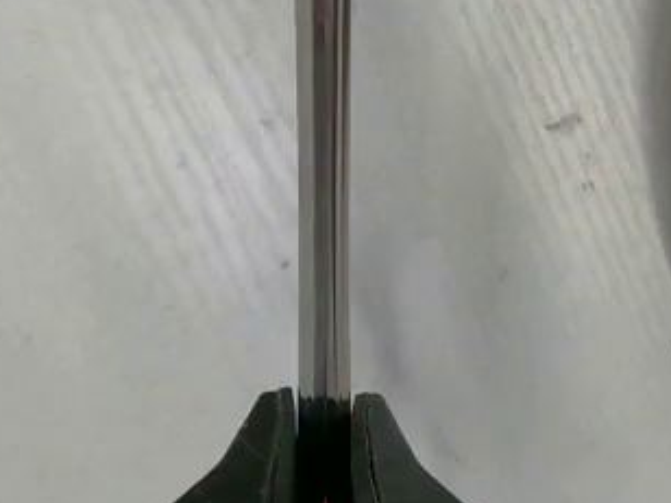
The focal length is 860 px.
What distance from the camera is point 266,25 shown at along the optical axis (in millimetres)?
178

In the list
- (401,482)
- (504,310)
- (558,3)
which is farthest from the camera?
(504,310)

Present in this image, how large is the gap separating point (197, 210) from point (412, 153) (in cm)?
4.9

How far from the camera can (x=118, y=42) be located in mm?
181

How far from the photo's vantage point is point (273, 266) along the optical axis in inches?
7.69

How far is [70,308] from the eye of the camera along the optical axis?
7.94 inches

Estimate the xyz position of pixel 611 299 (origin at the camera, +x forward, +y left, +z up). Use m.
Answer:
(0.193, -0.062, -0.011)

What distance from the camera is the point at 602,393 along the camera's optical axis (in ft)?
0.658

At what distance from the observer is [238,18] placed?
178 millimetres

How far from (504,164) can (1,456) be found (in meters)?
0.144

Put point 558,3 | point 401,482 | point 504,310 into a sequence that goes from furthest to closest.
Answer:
point 504,310
point 558,3
point 401,482

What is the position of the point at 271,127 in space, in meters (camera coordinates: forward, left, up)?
(0.185, 0.014, 0.026)

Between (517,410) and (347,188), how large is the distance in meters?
0.067

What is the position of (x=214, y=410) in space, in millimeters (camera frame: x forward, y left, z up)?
(208, 30, -39)

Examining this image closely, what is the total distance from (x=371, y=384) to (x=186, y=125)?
2.89 inches

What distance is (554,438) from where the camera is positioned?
0.205 metres

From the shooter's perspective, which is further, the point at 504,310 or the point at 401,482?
the point at 504,310

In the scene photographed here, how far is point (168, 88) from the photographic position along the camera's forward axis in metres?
0.184

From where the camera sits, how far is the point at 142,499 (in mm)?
218

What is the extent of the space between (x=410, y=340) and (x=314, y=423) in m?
0.065

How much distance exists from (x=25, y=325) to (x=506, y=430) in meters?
0.118

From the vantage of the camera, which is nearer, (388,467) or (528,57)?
(388,467)
